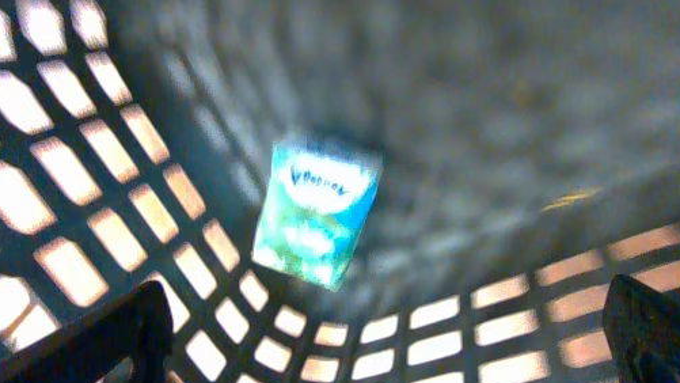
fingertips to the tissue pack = 5.1 inches
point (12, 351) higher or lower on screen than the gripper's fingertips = lower
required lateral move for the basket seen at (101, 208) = left
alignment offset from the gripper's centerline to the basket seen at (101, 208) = 5.0 inches to the left and 1.4 inches down
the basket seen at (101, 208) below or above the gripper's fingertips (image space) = above
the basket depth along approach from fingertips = 3.5 inches
